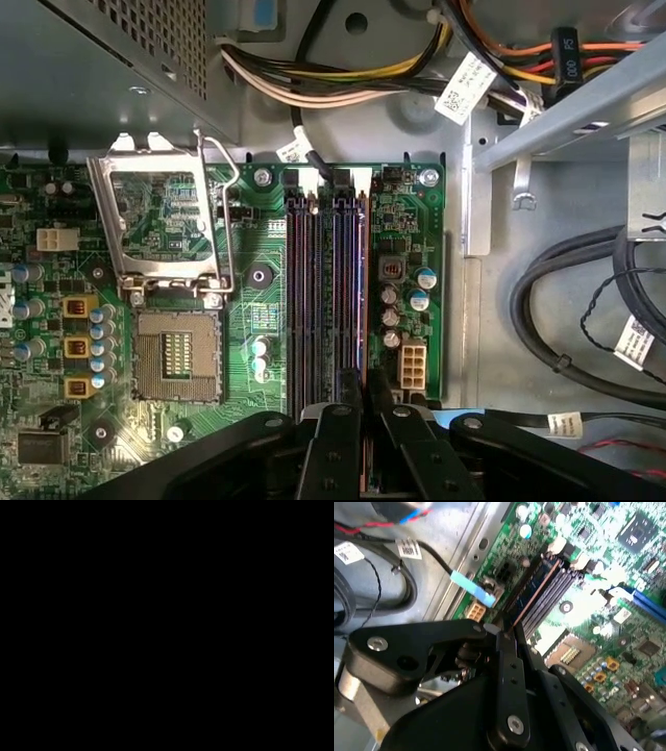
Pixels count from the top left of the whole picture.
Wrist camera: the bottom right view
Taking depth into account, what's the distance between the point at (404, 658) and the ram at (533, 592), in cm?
9.1 centimeters
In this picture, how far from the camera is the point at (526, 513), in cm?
13.7 centimeters
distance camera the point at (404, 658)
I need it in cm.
6.9 centimeters
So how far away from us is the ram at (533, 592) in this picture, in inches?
5.3 inches
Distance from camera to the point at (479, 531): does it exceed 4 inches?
yes
